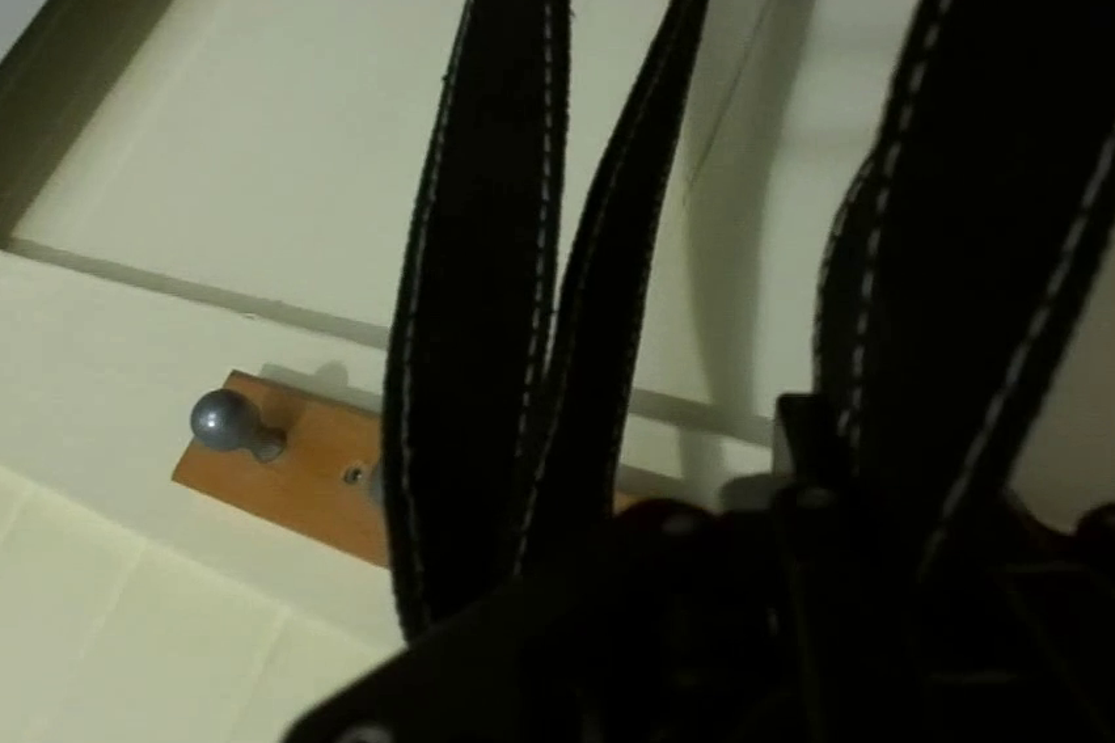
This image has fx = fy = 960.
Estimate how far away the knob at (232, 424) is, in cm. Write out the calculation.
Physical size ~ 3.0 cm
Edge pixels: (195, 406), (282, 449)
Size in pixels = sqrt((282 - 195)**2 + (449 - 406)**2) = 97 px
Depth = focal length * physical size / size in pixels = 960 * 3.0 / 97 = 29.7 cm
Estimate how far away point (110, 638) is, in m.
0.353
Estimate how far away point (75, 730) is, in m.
0.339
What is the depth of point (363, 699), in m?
0.089
